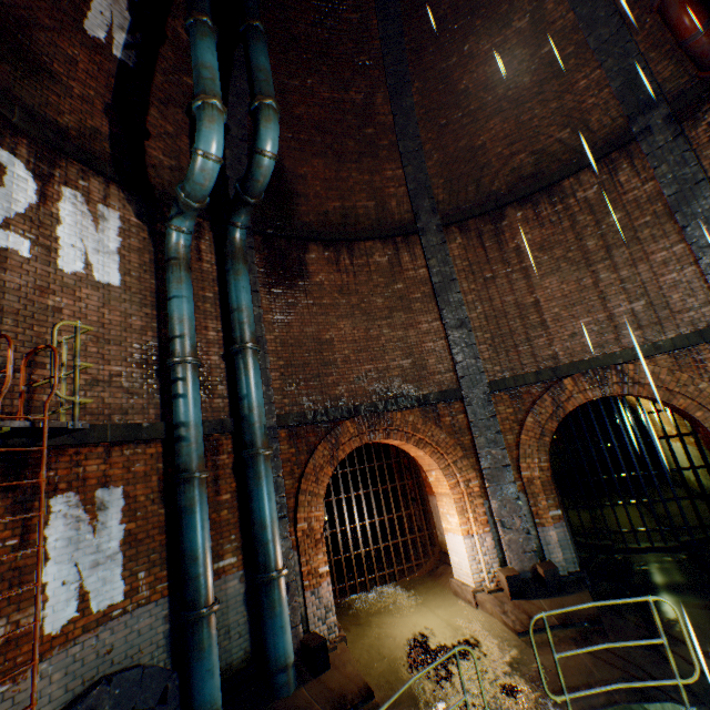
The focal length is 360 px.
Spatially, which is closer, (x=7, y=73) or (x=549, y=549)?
(x=7, y=73)

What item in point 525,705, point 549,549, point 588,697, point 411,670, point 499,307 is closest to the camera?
point 588,697

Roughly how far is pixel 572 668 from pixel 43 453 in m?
7.89

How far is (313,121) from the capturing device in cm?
1034

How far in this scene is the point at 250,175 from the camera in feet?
23.4

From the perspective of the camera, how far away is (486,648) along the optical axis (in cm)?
661

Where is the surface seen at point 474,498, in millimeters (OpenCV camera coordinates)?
(2861, 3446, 8516)

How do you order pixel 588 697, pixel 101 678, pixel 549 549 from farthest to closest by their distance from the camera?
pixel 549 549, pixel 588 697, pixel 101 678

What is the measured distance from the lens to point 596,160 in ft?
29.1

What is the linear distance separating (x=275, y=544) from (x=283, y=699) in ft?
7.43

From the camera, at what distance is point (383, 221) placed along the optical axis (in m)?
10.6

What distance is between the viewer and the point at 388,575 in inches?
446

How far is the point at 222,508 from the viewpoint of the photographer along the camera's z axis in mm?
6613

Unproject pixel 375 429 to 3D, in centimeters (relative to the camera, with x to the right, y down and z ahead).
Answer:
(51, 186, 882)

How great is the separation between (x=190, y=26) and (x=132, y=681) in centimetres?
1060

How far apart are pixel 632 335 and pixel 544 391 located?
2.26m

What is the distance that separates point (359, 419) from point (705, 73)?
9.36 meters

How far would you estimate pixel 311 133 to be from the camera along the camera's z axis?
10352 millimetres

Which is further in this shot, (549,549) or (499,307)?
(499,307)

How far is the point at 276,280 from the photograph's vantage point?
9.07 m

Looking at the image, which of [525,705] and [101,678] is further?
[525,705]

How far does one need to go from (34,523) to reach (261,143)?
275 inches

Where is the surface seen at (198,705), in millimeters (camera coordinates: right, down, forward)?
(-2216, 4941, 5012)
